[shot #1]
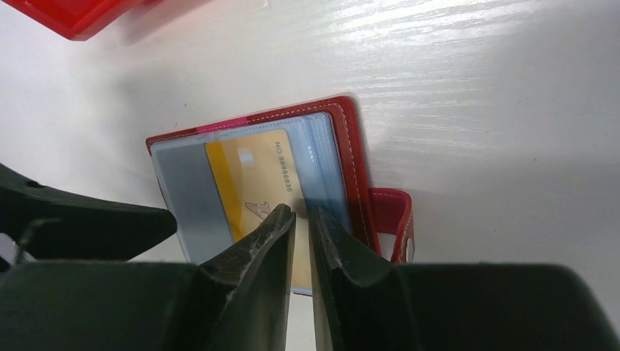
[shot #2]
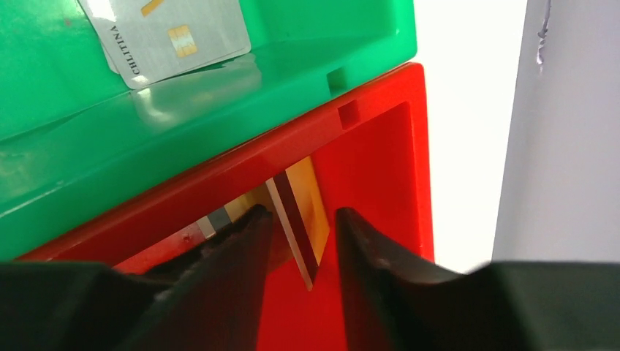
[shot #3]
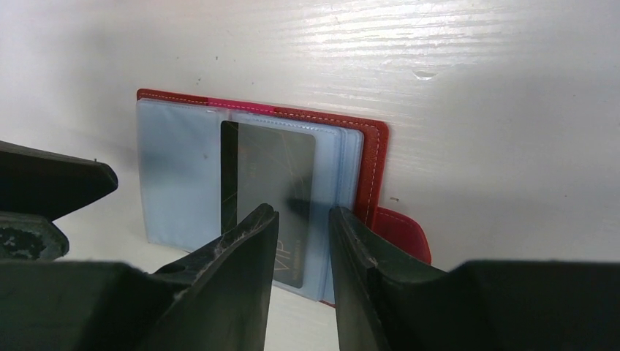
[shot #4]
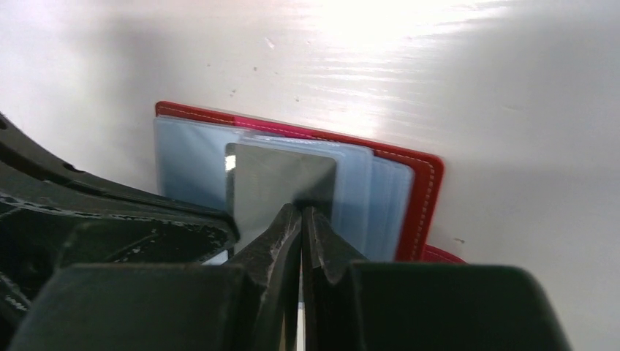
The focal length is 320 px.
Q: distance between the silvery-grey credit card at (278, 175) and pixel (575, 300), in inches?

around 5.2 in

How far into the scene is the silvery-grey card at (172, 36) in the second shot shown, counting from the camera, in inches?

around 4.9 in

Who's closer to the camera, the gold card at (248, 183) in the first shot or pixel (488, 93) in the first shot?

pixel (488, 93) in the first shot

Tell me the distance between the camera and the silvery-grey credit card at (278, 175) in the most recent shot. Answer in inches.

around 6.1 in

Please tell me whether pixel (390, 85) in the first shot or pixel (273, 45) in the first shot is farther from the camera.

pixel (273, 45) in the first shot

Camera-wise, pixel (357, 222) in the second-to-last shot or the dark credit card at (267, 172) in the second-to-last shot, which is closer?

pixel (357, 222) in the second-to-last shot

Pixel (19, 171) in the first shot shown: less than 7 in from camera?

no

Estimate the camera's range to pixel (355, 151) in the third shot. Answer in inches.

around 5.7 in

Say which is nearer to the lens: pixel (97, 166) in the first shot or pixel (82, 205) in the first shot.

pixel (82, 205) in the first shot

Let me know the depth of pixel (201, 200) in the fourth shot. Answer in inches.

around 7.3 in

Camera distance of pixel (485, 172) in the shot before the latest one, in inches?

around 5.2 in

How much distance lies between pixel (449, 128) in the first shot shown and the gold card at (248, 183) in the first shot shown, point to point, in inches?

around 4.0 in

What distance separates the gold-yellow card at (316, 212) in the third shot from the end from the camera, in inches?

around 7.0 in

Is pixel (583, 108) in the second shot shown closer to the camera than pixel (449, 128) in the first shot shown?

no

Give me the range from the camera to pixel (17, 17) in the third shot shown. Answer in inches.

around 9.4 in

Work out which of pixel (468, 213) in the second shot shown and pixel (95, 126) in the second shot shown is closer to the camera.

pixel (95, 126) in the second shot shown

